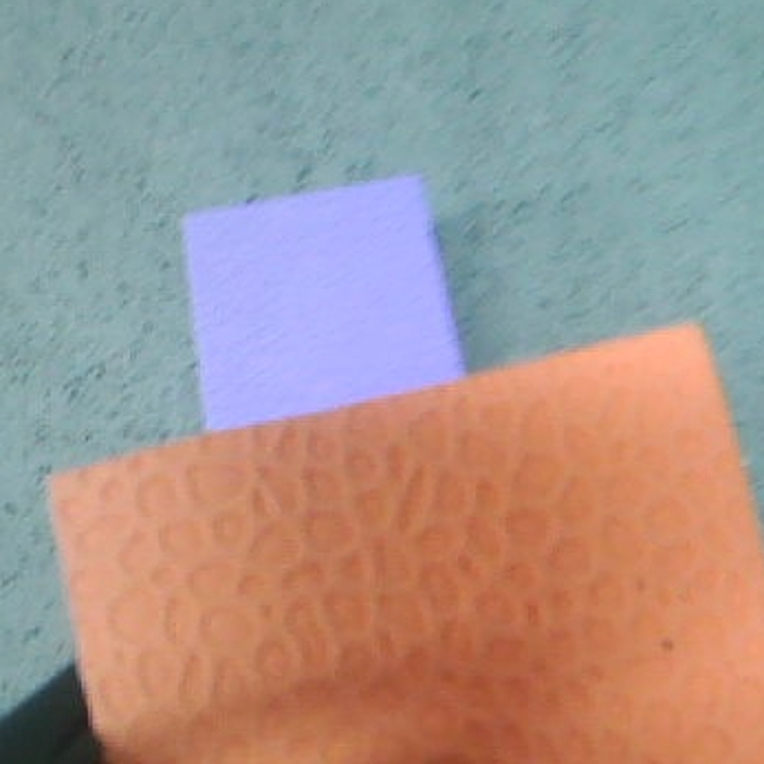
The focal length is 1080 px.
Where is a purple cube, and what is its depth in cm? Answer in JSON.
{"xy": [322, 293], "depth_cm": 25.4}
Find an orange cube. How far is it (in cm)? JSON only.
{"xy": [439, 683], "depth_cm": 8.9}
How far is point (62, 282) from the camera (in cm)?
32.8
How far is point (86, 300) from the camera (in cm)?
32.5
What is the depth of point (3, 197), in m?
0.34
